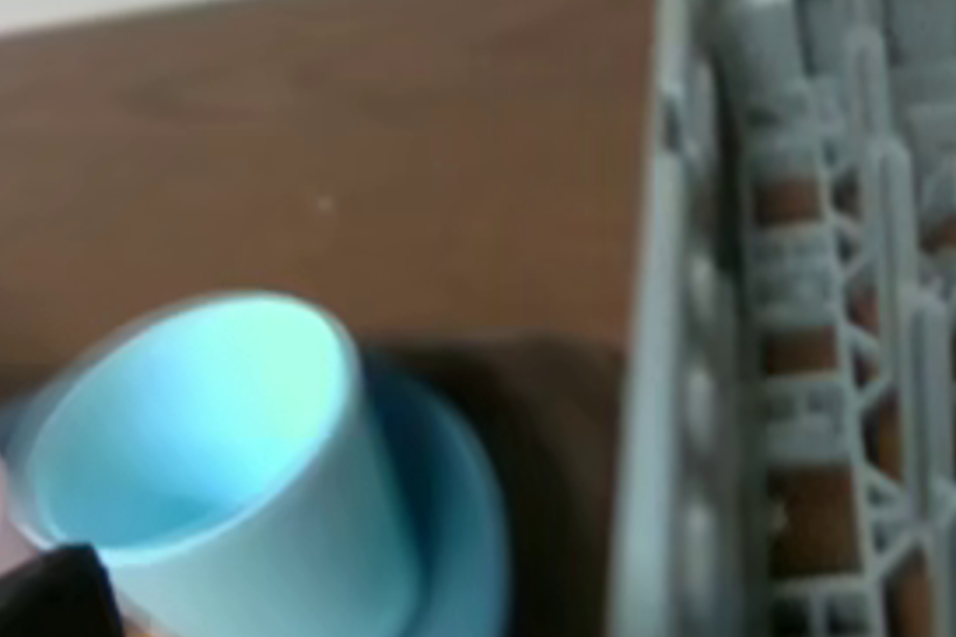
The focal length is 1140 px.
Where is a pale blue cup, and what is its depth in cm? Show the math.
Location: (201, 460)
Edge pixels: (94, 353), (410, 613)
Size in pixels = √((410 − 94)² + (613 − 353)²) = 409 px
Real size ≈ 10.3 cm
Distance = focal length × real size ÷ size in pixels = 1140 × 10.3 ÷ 409 = 28.7 cm
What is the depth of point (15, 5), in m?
0.680
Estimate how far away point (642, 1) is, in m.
0.563
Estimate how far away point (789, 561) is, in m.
0.296
